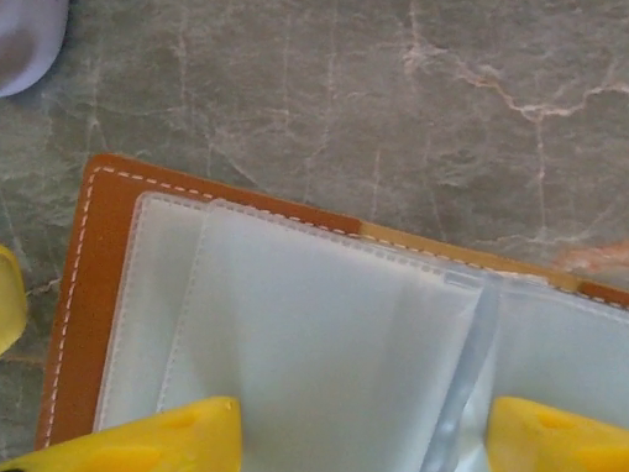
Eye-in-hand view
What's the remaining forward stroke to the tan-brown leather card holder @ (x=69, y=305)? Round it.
Around 1 inch

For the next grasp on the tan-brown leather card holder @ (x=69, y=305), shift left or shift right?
Left

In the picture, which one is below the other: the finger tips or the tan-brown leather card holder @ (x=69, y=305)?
The finger tips

